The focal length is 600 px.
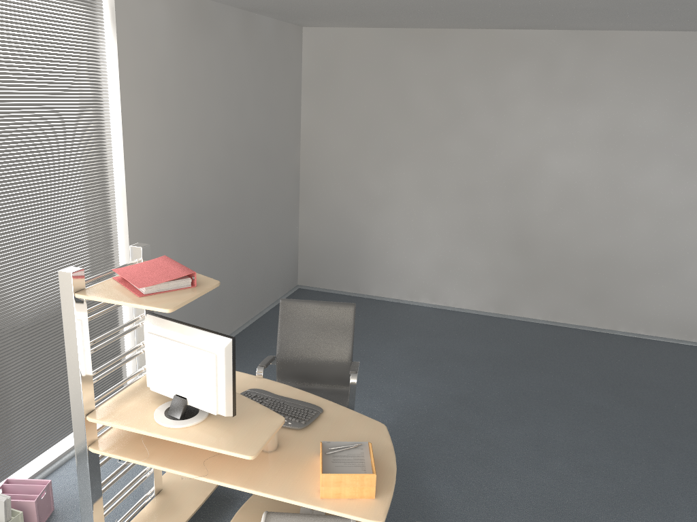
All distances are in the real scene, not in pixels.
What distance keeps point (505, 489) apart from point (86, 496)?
2408 mm

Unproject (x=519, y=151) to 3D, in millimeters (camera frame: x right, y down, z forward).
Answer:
(1753, -1123, 6207)

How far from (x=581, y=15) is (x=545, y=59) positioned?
117 cm

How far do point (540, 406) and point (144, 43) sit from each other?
3.98 m

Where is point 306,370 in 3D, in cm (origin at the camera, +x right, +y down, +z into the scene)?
(-27, 69, 382)

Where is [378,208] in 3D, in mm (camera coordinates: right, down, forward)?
(335, -596, 6825)

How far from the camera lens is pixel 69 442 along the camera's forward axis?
395cm

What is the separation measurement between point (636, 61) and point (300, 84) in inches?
134

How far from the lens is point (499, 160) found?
20.6 feet

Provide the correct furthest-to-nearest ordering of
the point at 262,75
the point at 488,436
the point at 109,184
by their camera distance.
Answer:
the point at 262,75
the point at 488,436
the point at 109,184

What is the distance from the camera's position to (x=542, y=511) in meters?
3.56

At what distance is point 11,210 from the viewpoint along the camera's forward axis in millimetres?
3316

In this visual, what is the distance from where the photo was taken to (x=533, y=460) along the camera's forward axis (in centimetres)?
406

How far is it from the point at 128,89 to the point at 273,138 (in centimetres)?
232

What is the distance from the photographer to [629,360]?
224 inches

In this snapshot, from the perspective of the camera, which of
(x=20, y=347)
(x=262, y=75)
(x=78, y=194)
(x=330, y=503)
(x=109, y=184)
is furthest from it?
(x=262, y=75)

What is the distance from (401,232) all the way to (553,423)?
9.51ft

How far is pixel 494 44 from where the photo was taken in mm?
6025

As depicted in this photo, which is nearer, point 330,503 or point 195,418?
point 330,503

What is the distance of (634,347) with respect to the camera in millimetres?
6002

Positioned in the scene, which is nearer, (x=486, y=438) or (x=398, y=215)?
(x=486, y=438)

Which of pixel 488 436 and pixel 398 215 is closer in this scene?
pixel 488 436

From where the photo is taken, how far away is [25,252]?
11.3 feet
